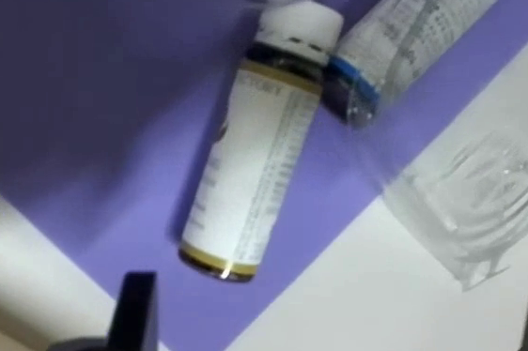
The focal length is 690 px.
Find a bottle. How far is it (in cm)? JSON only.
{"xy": [277, 80], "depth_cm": 18.6}
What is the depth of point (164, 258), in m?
0.208
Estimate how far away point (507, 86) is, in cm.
25.0
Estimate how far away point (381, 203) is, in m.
0.241
